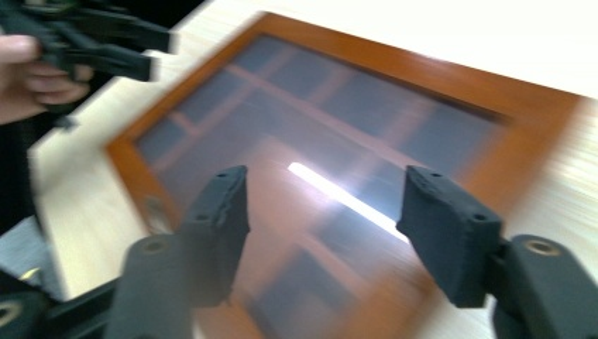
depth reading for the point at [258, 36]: 298 millimeters.
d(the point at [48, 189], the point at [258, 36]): 305 millimeters.
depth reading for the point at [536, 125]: 161 millimeters.
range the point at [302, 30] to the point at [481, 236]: 255 millimeters.
